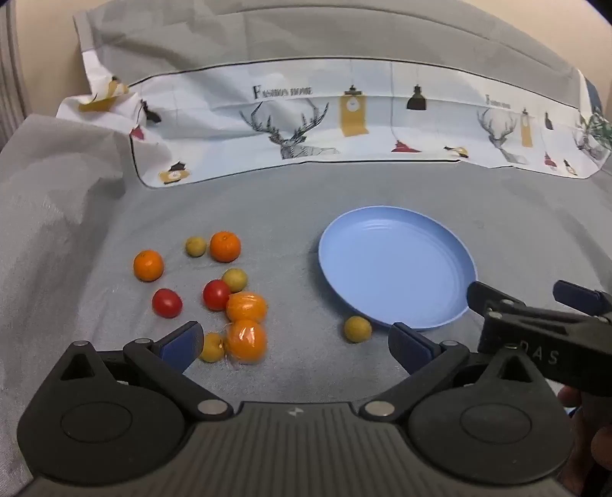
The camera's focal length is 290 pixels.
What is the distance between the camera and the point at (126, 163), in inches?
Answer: 14.2 inches.
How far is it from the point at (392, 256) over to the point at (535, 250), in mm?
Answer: 230 millimetres.
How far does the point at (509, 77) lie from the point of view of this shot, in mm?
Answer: 538 millimetres.
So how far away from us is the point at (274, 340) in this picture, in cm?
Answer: 27.2 centimetres.
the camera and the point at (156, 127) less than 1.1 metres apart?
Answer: Yes.
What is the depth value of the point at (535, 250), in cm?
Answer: 30.5 centimetres.
